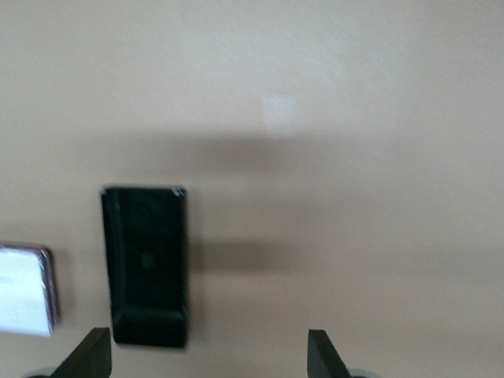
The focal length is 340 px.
If the arm was aimed at the white-lilac phone near (9, 288) but stopped at the long slim black phone near (146, 265), on which side of its target did it miss, left or right?
Right
Suppose this picture is shown in an ordinary, unmirrored preview. Does the long slim black phone near (146, 265) appear on the left or right side of the white-lilac phone near (9, 288)?
Right
